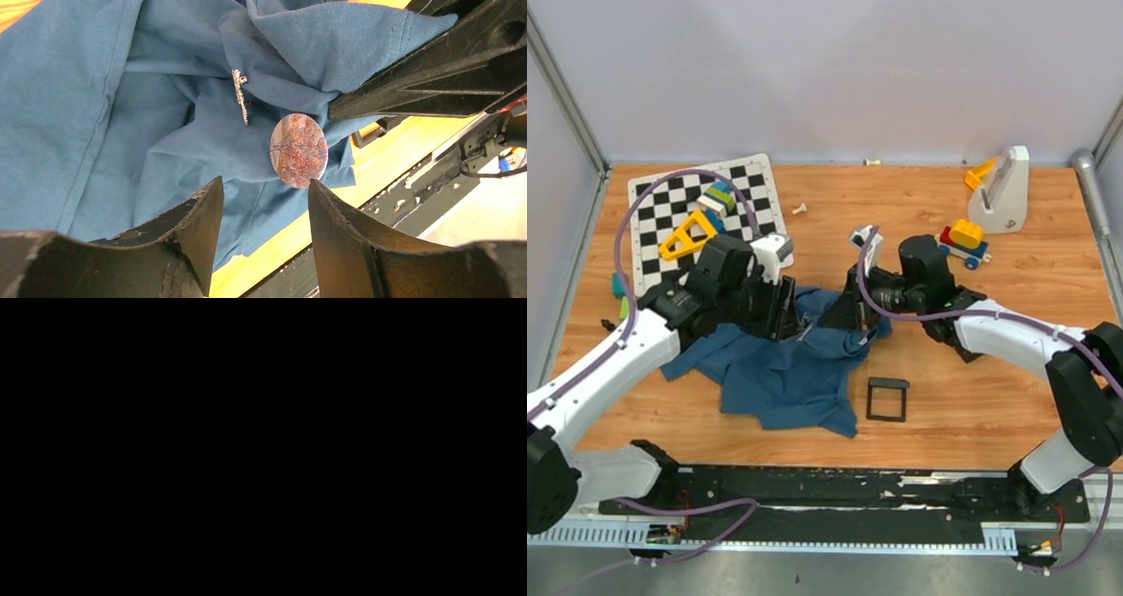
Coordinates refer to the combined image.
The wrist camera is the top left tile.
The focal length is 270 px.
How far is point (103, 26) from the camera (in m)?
0.20
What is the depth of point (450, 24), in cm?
10.1
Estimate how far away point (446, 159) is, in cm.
40.7
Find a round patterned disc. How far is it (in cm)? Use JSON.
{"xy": [299, 151], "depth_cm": 15.1}
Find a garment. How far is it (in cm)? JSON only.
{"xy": [94, 124], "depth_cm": 22.0}
